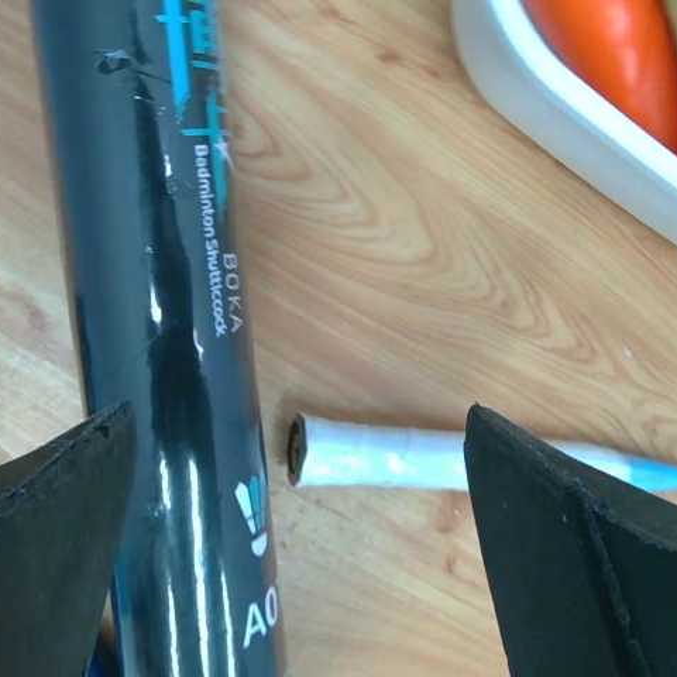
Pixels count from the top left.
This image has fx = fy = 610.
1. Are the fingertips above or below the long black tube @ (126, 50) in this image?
below
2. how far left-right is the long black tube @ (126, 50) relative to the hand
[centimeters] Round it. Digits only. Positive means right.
-6
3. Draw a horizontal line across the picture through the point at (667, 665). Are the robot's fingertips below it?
no
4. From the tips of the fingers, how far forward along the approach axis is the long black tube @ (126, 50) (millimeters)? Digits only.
113
